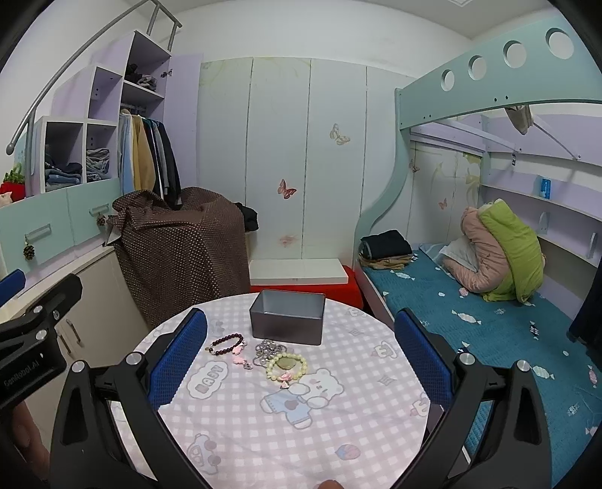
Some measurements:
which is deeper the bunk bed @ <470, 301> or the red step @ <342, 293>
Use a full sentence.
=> Of the pair the bunk bed @ <470, 301> and the red step @ <342, 293>, the one farther out is the red step.
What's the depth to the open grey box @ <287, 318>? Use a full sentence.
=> From the viewpoint of this photo, the open grey box @ <287, 318> is 0.417 metres away.
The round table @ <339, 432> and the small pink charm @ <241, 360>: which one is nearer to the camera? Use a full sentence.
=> When the round table @ <339, 432> and the small pink charm @ <241, 360> are compared by distance to the camera, the closer is the round table.
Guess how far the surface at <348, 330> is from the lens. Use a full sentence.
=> From the viewpoint of this photo, the surface at <348, 330> is 0.473 metres away.
